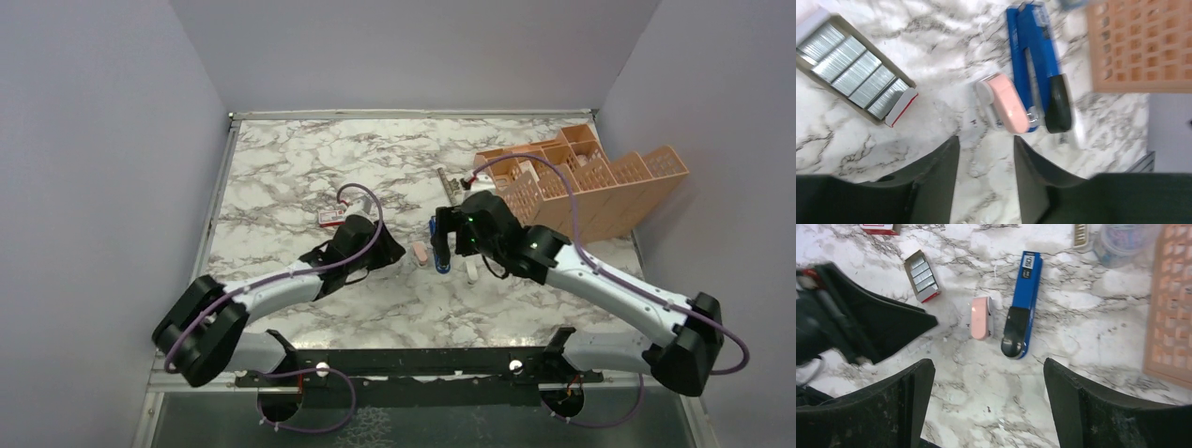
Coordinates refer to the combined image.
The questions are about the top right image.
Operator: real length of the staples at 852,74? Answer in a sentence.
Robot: In the real world, the longest dimension of the staples at 852,74 is about 3.5 centimetres.
